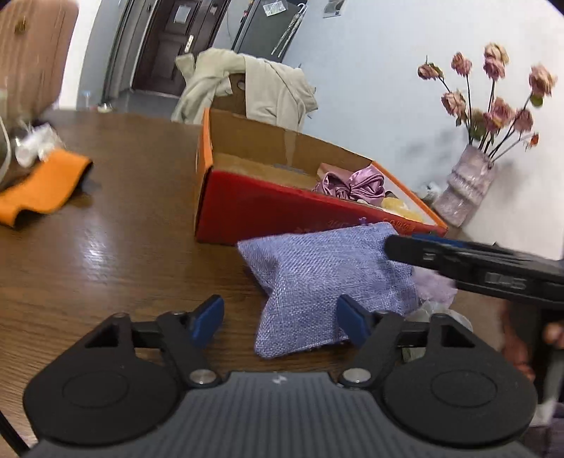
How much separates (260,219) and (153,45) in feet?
15.453

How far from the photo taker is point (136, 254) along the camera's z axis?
7.20 inches

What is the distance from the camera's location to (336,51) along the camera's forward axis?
150.9cm

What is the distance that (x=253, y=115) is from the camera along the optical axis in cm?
95.8

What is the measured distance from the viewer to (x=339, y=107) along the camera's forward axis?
4.722 feet

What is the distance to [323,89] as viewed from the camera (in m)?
1.639

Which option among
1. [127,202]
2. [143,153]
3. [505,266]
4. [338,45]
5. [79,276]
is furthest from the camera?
[338,45]

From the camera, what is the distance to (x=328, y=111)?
1.553m

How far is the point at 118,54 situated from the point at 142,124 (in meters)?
3.745

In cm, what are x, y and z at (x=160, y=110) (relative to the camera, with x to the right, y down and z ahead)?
(-160.7, -165.7, 293.5)

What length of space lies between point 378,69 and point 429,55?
0.347m

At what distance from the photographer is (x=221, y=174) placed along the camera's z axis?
187mm

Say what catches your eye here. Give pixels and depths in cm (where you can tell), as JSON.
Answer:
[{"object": "orange cloth", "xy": [42, 187]}, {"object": "lilac woven pouch", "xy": [328, 278], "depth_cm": 17.2}, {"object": "red cardboard box", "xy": [254, 211], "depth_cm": 21.7}]

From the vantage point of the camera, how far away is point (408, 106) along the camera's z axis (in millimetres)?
960

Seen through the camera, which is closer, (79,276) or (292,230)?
(79,276)

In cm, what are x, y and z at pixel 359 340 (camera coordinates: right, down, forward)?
(3.4, 4.6, 10.6)

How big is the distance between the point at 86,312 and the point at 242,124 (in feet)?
1.120

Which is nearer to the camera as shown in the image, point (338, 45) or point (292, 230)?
point (292, 230)
